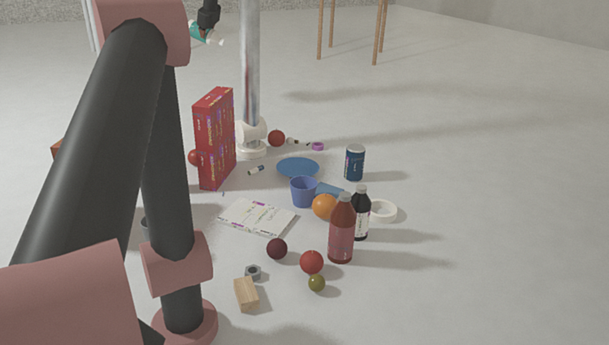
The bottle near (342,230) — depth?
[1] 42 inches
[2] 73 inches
1
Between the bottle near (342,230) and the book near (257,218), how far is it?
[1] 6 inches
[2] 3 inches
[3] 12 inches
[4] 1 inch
3
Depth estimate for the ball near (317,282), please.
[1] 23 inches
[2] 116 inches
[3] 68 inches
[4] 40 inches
4
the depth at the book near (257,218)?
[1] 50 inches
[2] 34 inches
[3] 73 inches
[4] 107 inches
1
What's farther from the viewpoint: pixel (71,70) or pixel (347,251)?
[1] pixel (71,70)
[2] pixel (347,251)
1
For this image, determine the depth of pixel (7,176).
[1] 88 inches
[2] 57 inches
2
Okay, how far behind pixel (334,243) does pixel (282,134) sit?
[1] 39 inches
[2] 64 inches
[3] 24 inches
3
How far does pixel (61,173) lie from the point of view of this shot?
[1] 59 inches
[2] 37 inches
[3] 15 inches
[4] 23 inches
3
